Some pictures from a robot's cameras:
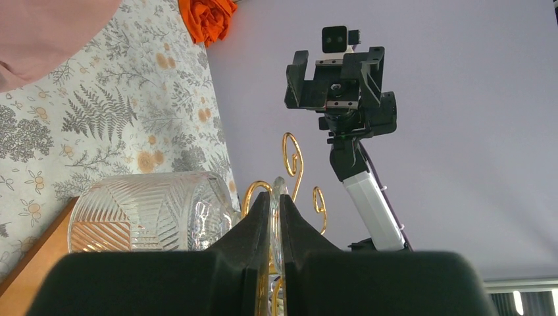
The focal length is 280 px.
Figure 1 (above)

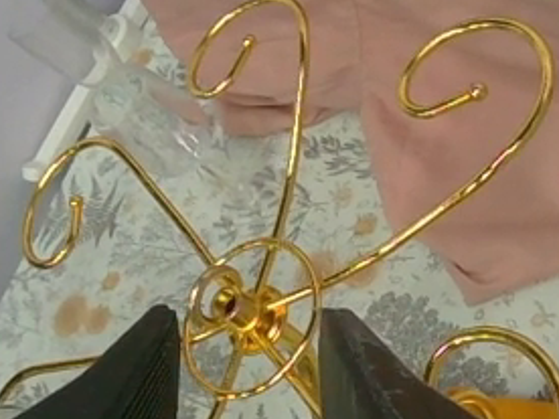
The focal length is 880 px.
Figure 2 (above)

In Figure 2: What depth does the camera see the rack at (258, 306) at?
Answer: 11.5 inches.
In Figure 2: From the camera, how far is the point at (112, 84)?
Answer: 37.4 inches.
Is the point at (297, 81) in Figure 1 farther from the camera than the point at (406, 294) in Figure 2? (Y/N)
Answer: N.
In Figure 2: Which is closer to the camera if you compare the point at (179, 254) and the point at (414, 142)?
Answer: The point at (414, 142).
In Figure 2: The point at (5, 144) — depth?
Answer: 37.3 inches.
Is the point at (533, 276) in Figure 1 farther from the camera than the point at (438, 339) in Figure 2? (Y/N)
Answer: Y.
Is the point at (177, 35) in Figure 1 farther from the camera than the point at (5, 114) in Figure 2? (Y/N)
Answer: N.
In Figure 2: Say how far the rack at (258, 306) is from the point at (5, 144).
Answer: 28.6 inches.
